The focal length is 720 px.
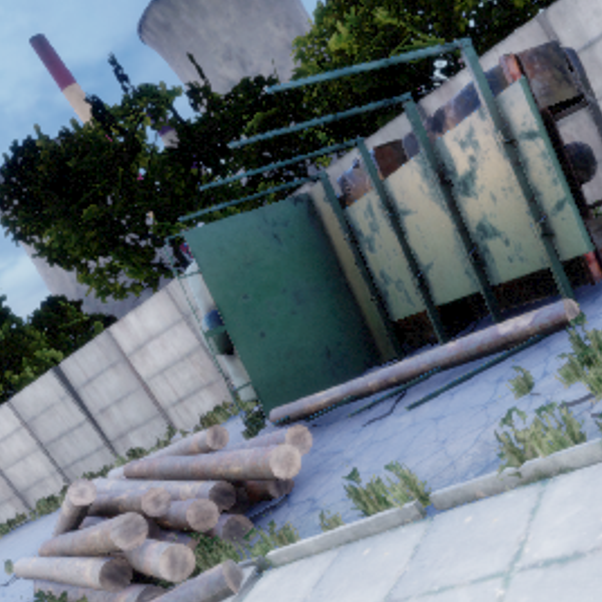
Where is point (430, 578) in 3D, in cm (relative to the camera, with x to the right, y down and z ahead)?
(85, 181, 449)

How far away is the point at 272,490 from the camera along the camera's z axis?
8453 millimetres

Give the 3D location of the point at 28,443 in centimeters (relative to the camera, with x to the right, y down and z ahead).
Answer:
(-885, 487, 2552)

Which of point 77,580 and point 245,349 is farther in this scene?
point 245,349

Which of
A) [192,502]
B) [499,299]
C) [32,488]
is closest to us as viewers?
[192,502]

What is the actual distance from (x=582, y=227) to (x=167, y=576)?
17.9 ft

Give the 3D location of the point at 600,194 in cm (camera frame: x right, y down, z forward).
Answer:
(578, -203, 1318)

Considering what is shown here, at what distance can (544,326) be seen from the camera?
24.7ft

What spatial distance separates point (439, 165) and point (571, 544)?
6.32m

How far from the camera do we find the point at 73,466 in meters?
24.8

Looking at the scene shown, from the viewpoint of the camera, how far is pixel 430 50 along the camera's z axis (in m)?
7.82

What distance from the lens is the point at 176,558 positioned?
6681mm

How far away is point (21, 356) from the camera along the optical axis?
96.0 feet

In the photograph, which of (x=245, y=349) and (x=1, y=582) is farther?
(x=1, y=582)

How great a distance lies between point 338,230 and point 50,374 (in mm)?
14222

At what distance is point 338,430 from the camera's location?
10093 millimetres

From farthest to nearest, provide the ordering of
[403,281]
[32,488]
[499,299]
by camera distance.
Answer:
1. [32,488]
2. [403,281]
3. [499,299]

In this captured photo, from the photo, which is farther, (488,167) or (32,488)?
(32,488)

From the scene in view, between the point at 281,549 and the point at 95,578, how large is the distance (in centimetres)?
241

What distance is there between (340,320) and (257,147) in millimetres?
11288

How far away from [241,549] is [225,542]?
0.24m

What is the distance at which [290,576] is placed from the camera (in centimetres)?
607

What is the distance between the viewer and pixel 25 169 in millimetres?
22475
